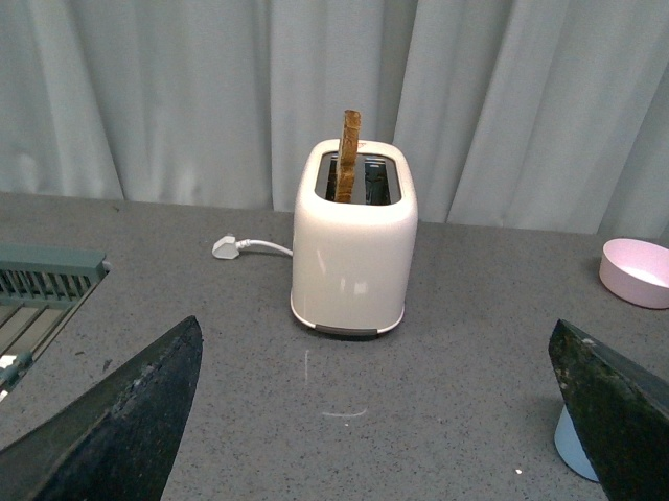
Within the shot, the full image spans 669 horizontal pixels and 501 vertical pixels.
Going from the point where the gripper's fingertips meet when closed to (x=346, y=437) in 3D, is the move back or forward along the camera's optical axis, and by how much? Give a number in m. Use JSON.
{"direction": "forward", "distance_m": 0.277}

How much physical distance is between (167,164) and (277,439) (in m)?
0.53

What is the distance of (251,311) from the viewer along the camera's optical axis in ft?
1.68

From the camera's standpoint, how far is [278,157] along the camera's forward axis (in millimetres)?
683

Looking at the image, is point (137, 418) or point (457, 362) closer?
point (137, 418)

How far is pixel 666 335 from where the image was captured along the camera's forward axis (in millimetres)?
515

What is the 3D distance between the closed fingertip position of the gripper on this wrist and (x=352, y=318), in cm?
35.7

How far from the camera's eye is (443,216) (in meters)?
0.72

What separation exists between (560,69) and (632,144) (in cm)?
17.3

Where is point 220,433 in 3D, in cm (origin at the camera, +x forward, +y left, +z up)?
(37.4, 10.2, -16.0)

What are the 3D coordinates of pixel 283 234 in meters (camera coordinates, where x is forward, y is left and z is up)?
(0.668, 0.080, 0.036)

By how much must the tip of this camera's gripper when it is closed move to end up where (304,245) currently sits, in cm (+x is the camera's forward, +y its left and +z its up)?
(32.2, 4.0, 2.9)

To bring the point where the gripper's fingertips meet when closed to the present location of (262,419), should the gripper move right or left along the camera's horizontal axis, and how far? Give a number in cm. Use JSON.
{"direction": "left", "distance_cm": 7.6}

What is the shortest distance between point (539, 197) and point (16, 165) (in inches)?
35.41

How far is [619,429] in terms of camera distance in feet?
0.25

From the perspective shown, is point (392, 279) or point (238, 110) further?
point (238, 110)

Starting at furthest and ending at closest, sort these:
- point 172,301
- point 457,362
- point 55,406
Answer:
point 172,301
point 457,362
point 55,406

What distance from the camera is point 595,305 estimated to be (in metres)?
0.56

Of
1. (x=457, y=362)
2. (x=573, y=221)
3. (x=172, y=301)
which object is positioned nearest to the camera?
(x=457, y=362)

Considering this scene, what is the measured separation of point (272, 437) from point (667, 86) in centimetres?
70.9

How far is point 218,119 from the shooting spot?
0.66 metres

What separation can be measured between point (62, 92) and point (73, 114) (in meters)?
0.03

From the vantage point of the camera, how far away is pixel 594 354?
84mm

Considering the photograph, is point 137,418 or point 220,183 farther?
point 220,183

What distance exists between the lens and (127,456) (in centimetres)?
7.0

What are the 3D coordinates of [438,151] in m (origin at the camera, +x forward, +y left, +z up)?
(0.663, -0.167, 0.167)

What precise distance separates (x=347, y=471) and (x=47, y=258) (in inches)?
19.81
